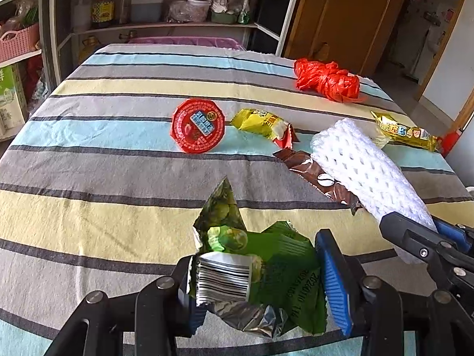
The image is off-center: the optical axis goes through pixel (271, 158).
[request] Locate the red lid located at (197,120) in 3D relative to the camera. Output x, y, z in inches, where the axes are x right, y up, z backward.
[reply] (-2.3, 1.6, -7.7)
